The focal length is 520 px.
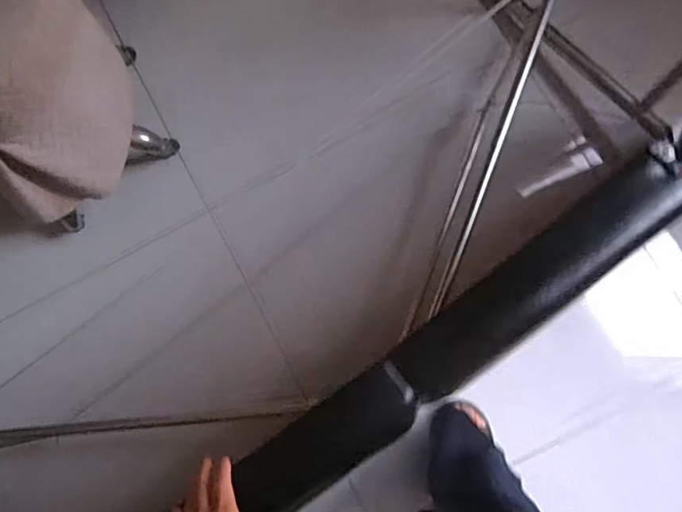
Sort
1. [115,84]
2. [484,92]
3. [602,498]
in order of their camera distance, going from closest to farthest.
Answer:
[115,84] < [602,498] < [484,92]

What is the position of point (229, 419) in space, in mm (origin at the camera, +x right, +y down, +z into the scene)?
(-286, 409, 1227)

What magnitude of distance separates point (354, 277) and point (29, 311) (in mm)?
795

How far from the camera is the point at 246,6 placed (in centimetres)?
139.4

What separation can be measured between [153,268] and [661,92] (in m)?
1.09

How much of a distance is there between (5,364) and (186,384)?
44.9cm

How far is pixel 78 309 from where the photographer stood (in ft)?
3.77

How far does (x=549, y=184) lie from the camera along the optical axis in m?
1.42

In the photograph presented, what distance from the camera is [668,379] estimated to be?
4.034 feet

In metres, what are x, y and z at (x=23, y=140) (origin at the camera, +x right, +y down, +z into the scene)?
(-0.519, -0.187, 0.776)

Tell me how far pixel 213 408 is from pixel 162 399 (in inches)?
5.07

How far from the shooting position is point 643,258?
128.4cm

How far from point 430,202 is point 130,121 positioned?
2.302 ft

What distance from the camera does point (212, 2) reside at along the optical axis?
4.410ft

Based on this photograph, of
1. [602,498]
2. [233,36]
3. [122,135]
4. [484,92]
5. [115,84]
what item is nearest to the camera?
[115,84]

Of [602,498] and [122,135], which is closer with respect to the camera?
[122,135]

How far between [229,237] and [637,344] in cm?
93.8

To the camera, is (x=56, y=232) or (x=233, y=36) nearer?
(x=56, y=232)

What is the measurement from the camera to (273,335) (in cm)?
117.4

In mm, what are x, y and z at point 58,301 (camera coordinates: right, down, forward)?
(-692, 112, 1151)

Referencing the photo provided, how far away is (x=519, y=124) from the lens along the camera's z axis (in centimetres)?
141.3

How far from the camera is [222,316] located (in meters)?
1.19

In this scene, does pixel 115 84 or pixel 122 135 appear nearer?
pixel 115 84
